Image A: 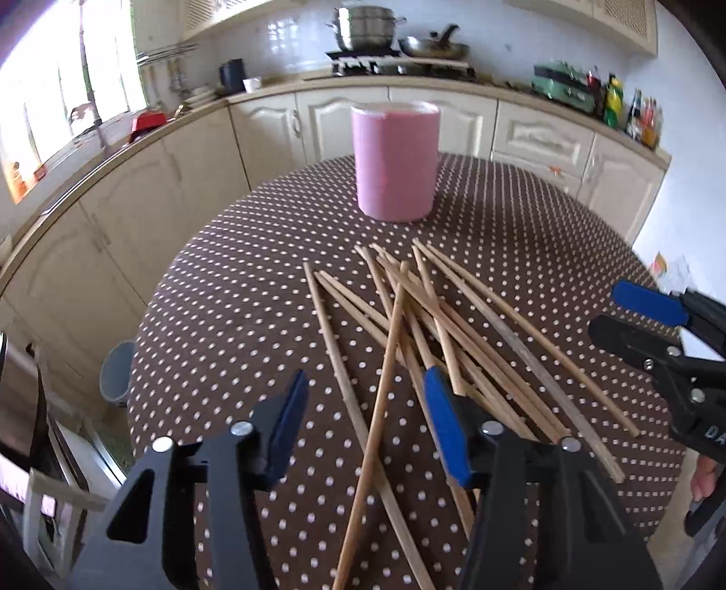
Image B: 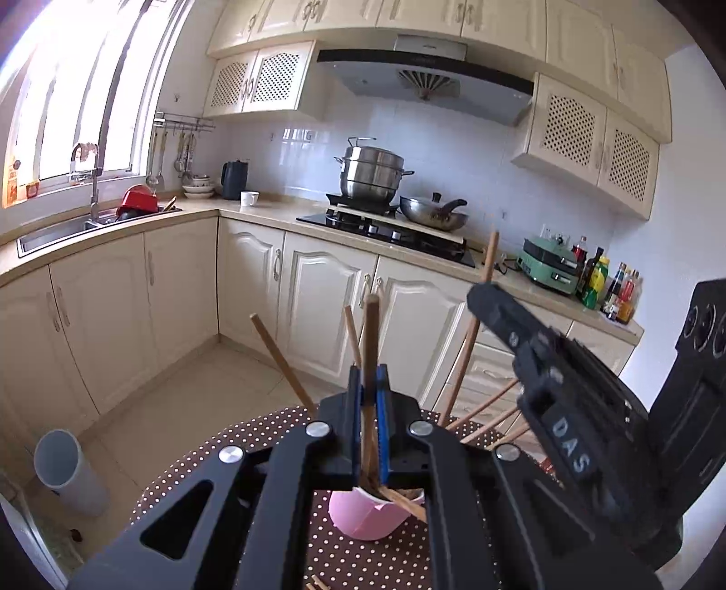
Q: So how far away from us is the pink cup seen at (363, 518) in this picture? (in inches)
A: 6.9 in
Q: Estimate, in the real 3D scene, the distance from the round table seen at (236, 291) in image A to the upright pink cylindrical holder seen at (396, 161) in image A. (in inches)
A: 7.2 in
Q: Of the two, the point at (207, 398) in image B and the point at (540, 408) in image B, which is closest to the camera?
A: the point at (540, 408) in image B
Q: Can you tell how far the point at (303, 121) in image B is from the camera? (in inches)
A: 54.9 in
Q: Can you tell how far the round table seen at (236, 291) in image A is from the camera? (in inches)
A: 8.6 in
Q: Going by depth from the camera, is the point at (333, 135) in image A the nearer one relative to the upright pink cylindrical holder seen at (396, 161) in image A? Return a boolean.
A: false
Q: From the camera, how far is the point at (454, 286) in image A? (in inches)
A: 8.3 in
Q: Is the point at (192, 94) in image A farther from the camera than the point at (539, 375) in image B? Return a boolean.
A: true
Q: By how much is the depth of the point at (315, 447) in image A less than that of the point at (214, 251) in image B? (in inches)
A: 42.0 in
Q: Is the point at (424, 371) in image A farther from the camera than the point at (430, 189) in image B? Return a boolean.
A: false
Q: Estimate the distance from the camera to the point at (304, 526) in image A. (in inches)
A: 4.3 in
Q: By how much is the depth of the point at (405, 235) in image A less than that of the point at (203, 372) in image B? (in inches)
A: 36.5 in
